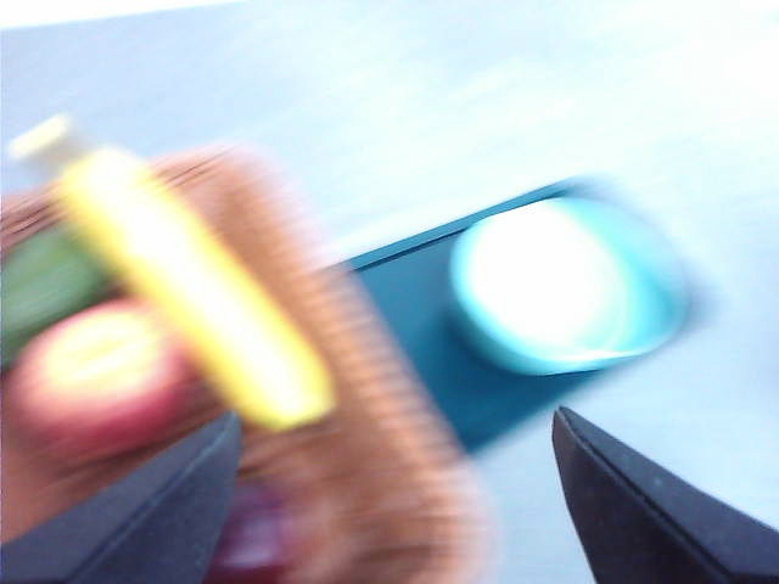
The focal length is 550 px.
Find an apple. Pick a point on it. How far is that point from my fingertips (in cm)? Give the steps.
Where the fingertips would meet: pixel (403, 425), depth ~ 12.3 cm
Apple: pixel (99, 383), depth ~ 23.9 cm
Ahead = object depth - fingertip depth = 23.9 - 12.3 = 11.6 cm
Right of the fingertips ~ -13.0 cm
Down from the fingertips ~ 1.0 cm
Straight-line distance = sqrt(ahead**2 + right**2 + down**2) = sqrt(11.6**2 + (-13.0)**2 + 1.0**2) = 17.5 cm
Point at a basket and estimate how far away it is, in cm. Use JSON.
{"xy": [374, 477], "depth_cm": 28.7}
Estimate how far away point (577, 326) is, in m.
0.396
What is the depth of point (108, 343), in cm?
24.8
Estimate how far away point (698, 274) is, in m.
0.460
